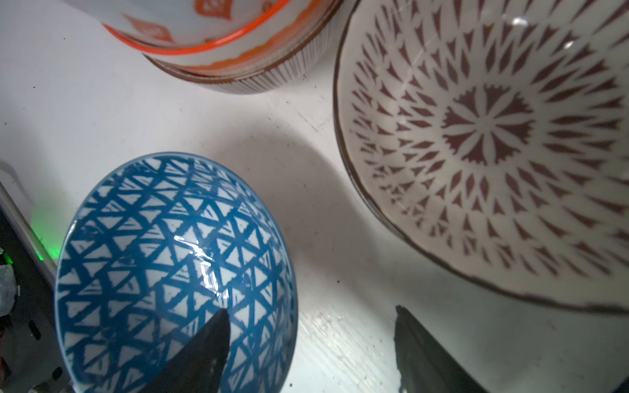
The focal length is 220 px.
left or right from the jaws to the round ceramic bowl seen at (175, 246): left
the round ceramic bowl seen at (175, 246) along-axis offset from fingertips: 42 millimeters
